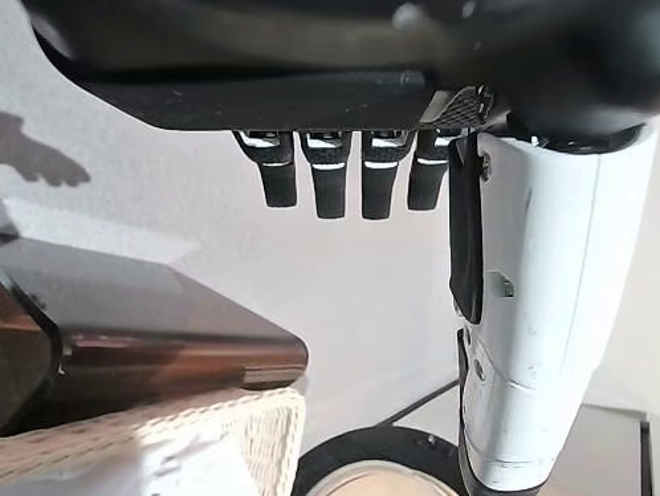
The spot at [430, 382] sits 1420 mm from the camera.
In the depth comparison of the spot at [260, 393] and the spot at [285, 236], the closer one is the spot at [260, 393].
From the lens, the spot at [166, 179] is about 671 mm away.
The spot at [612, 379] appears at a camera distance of 1403 mm.
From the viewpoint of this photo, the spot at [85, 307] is 374 mm away.
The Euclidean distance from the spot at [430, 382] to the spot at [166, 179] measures 1096 mm.
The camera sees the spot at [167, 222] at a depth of 684 mm.
